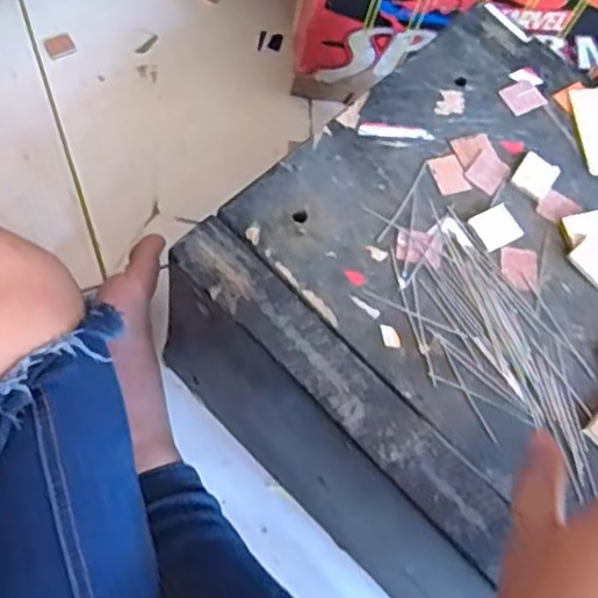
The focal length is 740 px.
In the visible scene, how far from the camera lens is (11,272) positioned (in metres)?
0.386

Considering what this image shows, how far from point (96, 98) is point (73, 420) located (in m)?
0.369

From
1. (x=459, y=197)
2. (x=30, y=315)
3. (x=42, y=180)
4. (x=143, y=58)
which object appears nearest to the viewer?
(x=30, y=315)

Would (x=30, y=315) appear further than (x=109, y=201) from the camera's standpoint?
No

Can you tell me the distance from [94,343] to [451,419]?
18.8 centimetres

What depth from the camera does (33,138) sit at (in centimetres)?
61.6

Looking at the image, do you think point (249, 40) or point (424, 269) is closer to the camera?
point (424, 269)

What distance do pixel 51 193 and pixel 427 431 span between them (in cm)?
38.6

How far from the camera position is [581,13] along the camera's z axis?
58.8 centimetres

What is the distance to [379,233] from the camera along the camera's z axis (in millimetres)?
407

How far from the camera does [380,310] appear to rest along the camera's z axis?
391 millimetres

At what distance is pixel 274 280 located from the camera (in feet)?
1.268

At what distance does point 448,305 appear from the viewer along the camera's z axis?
39.8 centimetres

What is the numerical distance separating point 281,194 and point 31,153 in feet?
1.018

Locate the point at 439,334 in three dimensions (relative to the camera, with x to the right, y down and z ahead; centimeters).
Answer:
(7.0, 1.7, 39.0)

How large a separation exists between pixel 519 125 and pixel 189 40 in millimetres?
368

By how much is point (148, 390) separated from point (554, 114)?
31.4cm

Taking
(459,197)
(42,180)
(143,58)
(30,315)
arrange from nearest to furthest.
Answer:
(30,315) < (459,197) < (42,180) < (143,58)

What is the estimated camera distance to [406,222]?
0.413 m

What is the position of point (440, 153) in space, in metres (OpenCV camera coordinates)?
(0.081, -0.085, 0.433)

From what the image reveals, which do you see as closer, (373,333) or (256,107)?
(373,333)

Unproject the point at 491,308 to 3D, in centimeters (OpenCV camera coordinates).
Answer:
(9.9, 0.4, 40.1)

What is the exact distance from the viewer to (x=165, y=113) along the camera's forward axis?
65.7 centimetres
